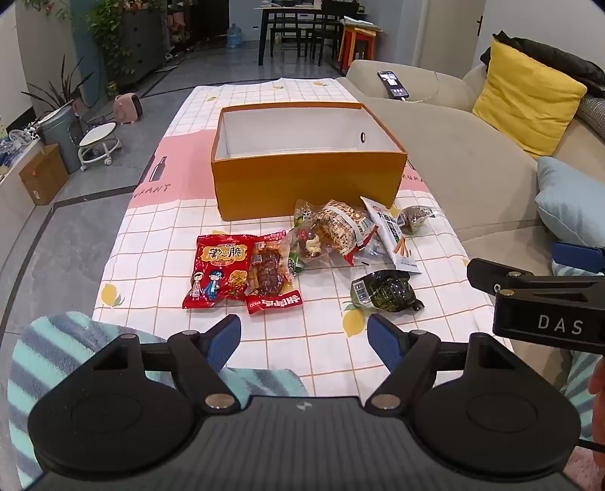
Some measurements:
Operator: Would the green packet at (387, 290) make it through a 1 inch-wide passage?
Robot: No.
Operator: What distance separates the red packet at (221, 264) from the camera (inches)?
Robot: 14.1 inches.
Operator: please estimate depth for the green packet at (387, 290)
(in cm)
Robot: 34.9 centimetres.
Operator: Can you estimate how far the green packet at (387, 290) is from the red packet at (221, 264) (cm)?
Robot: 21.7 centimetres.
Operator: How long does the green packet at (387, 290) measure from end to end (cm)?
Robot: 8.4 centimetres.
